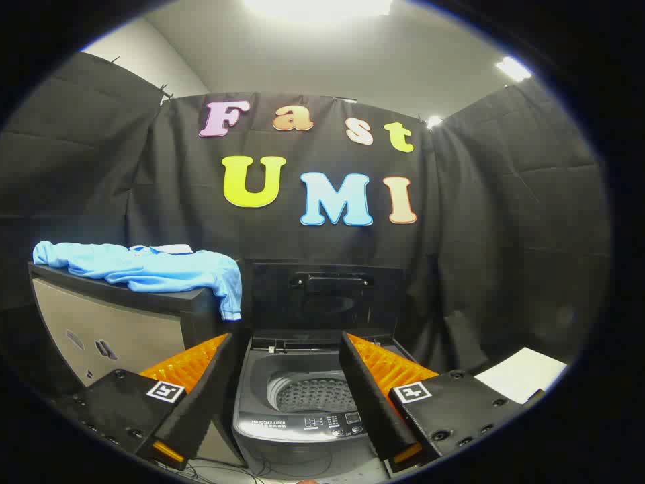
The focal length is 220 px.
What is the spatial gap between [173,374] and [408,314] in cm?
127.0

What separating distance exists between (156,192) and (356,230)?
3.350 ft

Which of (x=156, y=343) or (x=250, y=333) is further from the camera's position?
(x=250, y=333)

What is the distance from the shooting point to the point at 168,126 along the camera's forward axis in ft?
2.75

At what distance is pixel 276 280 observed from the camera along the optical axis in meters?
0.45

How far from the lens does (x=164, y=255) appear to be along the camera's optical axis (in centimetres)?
34.3

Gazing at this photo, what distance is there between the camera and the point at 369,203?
1.11 m

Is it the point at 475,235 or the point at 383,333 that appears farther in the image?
the point at 475,235

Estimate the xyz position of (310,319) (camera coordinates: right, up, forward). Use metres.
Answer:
(-0.025, -0.203, 0.475)

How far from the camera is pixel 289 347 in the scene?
45.5 centimetres

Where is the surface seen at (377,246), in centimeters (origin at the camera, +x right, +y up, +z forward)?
(27.9, -2.4, 109.7)

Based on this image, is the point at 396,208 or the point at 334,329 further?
the point at 396,208

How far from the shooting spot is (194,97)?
2.996 feet

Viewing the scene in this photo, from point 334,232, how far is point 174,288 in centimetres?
89.3

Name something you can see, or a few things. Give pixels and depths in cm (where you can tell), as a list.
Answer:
- light blue shirt [146,269]: 19.8 cm
- washing machine [297,420]
- dark cabinet [119,323]: 17.2 cm
- drum [314,394]

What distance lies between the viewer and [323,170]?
108.5 cm

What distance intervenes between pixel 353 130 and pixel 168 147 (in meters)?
1.04

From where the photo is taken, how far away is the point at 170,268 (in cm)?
23.2
